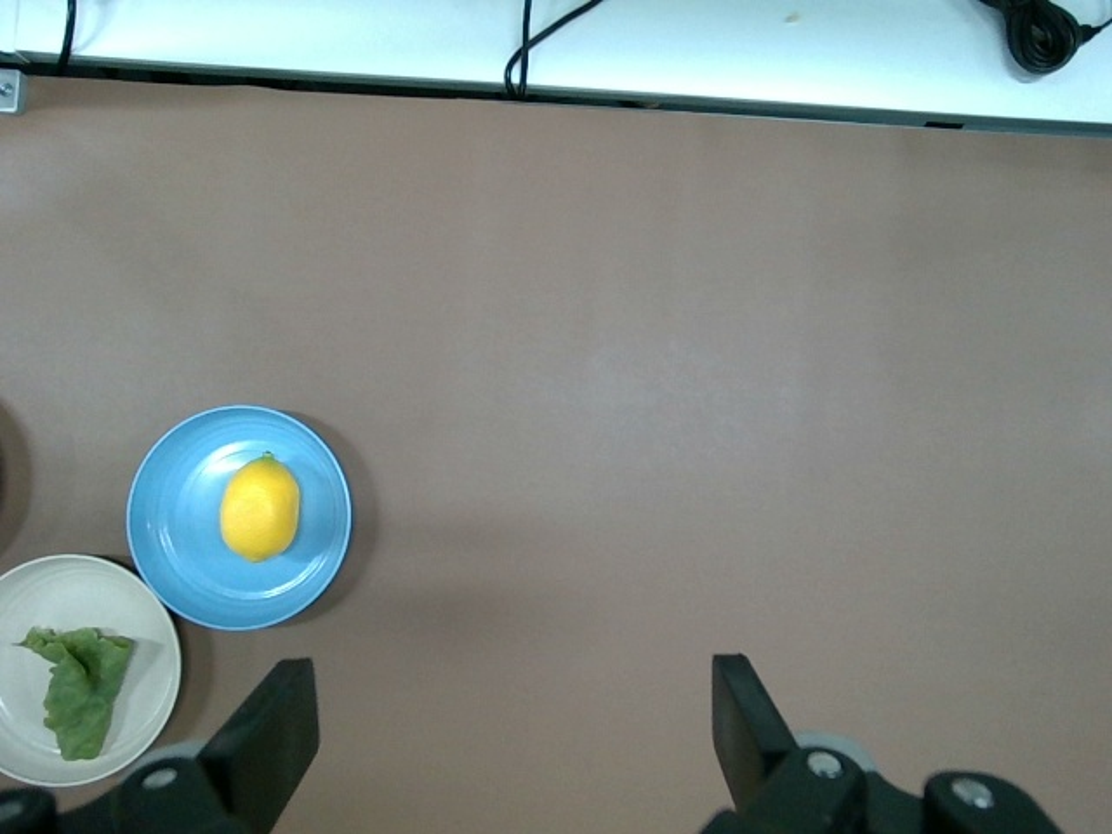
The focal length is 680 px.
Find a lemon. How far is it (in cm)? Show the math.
Position in the image: (259, 511)
Edges: (259, 459), (259, 562)
Size in the image = 562 − 459 = 103 px
Physical size ≈ 8.7 cm
Distance = focal length × physical size ÷ size in the image = 680 × 8.7 ÷ 103 = 57.4 cm
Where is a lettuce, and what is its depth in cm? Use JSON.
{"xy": [79, 692], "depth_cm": 58.1}
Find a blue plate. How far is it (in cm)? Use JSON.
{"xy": [183, 522], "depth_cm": 61.1}
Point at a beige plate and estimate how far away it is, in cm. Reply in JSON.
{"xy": [89, 588], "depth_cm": 60.5}
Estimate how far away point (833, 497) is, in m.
0.625
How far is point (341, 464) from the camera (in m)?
0.624
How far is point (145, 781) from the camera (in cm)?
10.2
